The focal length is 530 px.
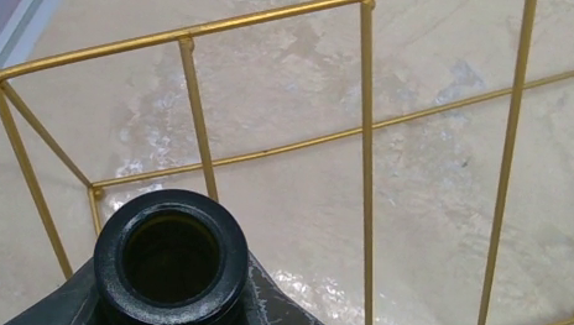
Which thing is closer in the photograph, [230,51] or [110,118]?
[110,118]

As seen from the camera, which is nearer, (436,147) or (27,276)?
(27,276)

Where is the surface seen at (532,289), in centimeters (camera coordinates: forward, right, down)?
(44.1, 18.7, 9.9)

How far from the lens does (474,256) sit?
44.2cm

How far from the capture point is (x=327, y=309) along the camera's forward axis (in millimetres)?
413

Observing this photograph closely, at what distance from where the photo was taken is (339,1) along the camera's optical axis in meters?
0.24

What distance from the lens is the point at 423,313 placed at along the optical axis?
0.42 m

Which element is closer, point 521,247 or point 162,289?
point 162,289

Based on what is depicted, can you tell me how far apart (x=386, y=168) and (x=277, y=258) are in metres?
0.12

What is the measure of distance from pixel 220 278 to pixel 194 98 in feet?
0.49

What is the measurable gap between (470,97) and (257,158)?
0.626 ft

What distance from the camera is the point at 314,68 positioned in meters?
0.47

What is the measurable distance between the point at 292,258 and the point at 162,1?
25.1 centimetres

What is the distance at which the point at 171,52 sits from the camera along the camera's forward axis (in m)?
0.45

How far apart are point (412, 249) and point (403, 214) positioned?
0.092ft

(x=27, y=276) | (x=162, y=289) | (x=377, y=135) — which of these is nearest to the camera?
(x=162, y=289)

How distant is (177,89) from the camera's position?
443 millimetres

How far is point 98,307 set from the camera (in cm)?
9.9

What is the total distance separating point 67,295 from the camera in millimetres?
97

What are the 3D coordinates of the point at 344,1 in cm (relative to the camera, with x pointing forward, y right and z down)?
(24.1, 2.4, -7.1)

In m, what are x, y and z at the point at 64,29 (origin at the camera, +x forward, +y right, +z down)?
(0.444, -0.195, -0.118)

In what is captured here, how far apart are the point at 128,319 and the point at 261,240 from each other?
33.4 cm

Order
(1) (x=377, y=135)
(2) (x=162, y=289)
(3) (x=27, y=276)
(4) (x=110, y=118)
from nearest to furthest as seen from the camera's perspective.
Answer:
(2) (x=162, y=289)
(3) (x=27, y=276)
(4) (x=110, y=118)
(1) (x=377, y=135)
